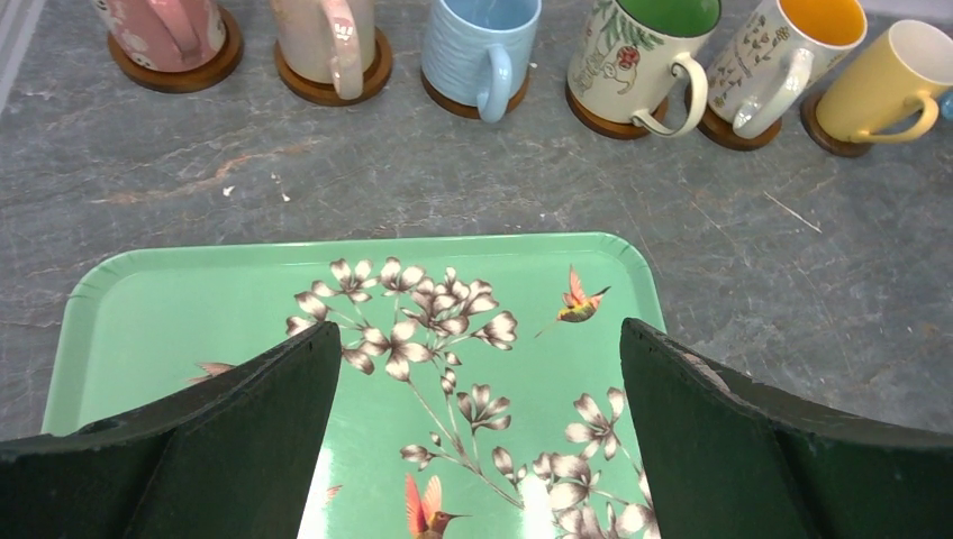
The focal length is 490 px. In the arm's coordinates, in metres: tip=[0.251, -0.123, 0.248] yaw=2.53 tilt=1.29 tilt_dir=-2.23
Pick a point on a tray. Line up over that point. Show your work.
Tray: at (146, 292)
Going straight down, the gripper lands at: (430, 419)
Gap right in the picture ~ -0.216 m
Gap up in the picture ~ 0.089 m
Picture right, in the arm's axes = (cos(yaw), sin(yaw)) = (cos(2.53), sin(2.53)) = (-0.819, 0.574)
Picture up, in the arm's axes = (-sin(yaw), cos(yaw)) = (-0.574, -0.819)
Move = gap right * picture right + gap up * picture up = -0.216 * (-0.819, 0.574) + 0.089 * (-0.574, -0.819) = (0.126, -0.197) m
Goal = tip + move = (0.251, -0.123) + (0.126, -0.197) = (0.377, -0.320) m
Length of the move = sqrt(0.126**2 + (-0.197)**2) = 0.234 m
Already lined up (within 0.02 m)? 0.234 >= 0.02, so no
